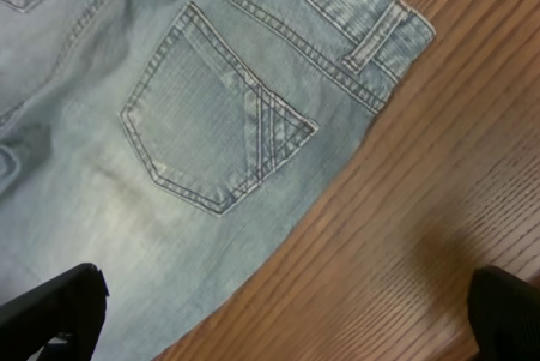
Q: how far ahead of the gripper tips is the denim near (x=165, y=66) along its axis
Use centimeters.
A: 22.9 centimeters
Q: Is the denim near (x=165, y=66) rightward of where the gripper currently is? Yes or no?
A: no
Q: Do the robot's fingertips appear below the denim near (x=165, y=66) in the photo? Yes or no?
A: yes
